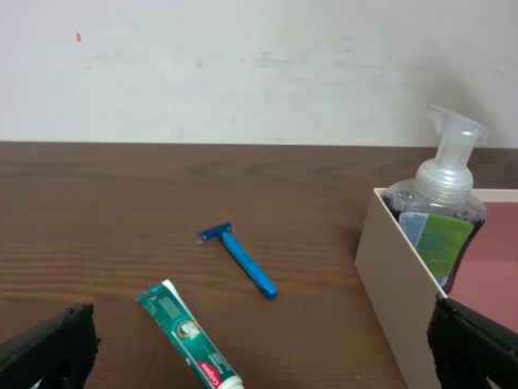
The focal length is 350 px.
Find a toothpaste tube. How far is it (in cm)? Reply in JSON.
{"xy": [161, 300], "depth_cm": 29.9}
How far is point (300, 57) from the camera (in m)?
0.549
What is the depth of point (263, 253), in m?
0.378
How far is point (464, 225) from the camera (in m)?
0.285
